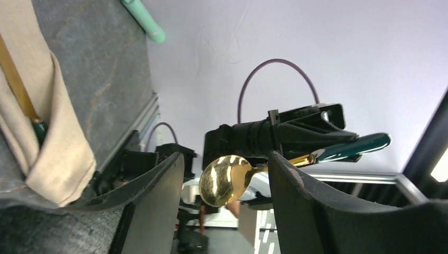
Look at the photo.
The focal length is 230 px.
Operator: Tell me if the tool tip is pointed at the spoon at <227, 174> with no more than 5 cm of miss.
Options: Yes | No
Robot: Yes
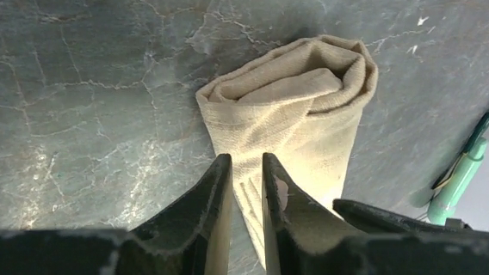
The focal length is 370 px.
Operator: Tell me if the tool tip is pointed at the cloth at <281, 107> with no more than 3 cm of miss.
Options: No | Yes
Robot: Yes
